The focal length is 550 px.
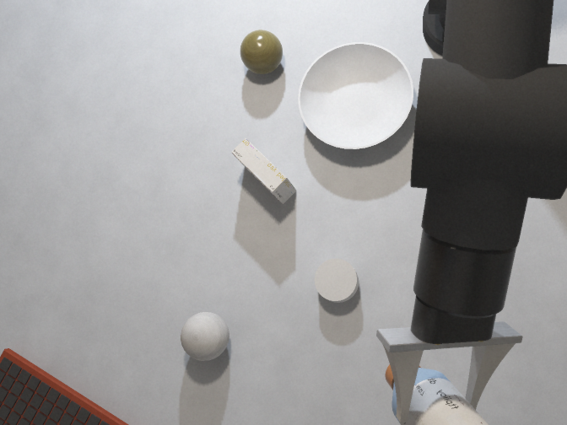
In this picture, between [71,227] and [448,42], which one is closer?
[448,42]

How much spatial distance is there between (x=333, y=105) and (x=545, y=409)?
1.692 ft

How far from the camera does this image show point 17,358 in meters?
0.848

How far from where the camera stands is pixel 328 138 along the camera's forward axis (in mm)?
805

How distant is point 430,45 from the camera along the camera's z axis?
0.818 meters

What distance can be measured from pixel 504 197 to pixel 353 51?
558 mm

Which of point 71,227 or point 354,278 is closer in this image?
point 354,278

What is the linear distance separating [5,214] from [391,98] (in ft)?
2.149

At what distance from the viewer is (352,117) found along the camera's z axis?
828mm

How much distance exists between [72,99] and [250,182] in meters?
0.358

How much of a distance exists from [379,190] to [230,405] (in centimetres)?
37.2

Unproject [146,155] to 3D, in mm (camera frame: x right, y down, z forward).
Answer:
(-221, -92, 896)

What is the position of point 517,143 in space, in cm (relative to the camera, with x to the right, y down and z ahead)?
(13.1, -3.9, 29.8)

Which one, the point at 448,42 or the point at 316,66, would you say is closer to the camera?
the point at 448,42

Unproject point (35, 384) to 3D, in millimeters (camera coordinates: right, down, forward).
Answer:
(-365, 254, 829)

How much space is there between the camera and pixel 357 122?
82.4 centimetres

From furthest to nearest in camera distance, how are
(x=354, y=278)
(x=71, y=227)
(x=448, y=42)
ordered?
1. (x=71, y=227)
2. (x=354, y=278)
3. (x=448, y=42)

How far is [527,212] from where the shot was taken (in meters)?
0.742

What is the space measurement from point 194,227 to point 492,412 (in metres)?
0.496

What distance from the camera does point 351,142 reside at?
805mm

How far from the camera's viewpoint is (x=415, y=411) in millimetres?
382

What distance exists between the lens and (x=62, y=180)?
920mm

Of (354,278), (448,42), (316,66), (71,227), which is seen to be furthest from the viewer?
(71,227)
